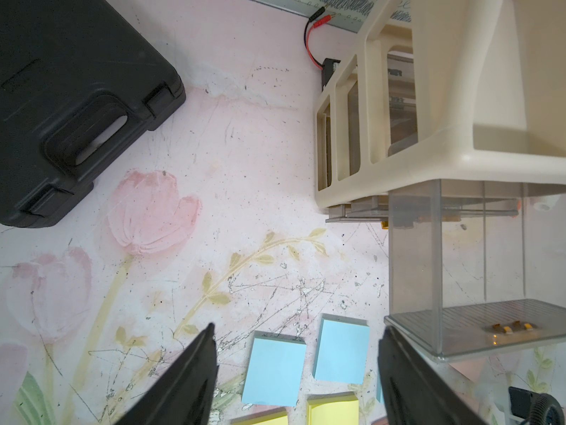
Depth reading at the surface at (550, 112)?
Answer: Estimated at 146 mm.
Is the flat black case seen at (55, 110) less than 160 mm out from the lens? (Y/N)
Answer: N
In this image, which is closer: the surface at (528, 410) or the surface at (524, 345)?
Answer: The surface at (524, 345) is nearer the lens.
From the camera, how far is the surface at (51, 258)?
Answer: I'd say 309 mm.
